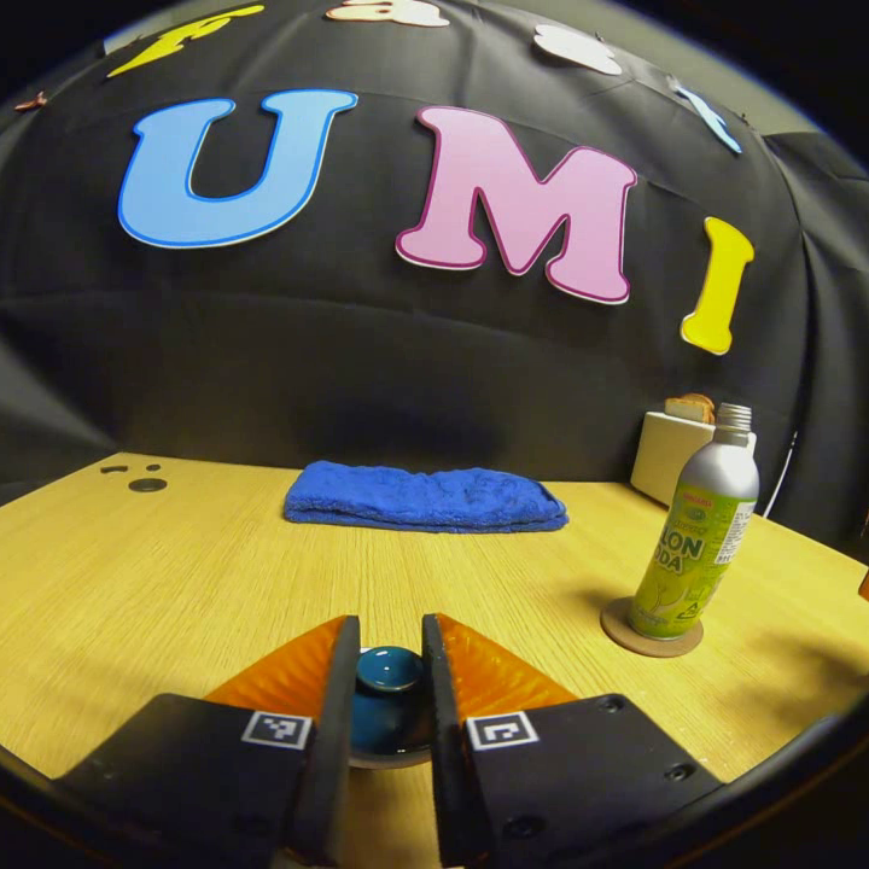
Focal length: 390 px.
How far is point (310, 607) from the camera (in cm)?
24.0
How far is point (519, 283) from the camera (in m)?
0.49
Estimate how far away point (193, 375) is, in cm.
48.0
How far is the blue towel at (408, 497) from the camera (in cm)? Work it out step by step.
True size ≈ 30.0 cm
Edge pixels: (288, 492), (563, 505)
Size in the image = √((563 − 288)² + (505 − 492)²) = 275 px
Distance = focal length × true size ÷ size in the image = 390 × 30.0 ÷ 275 = 42.5 cm
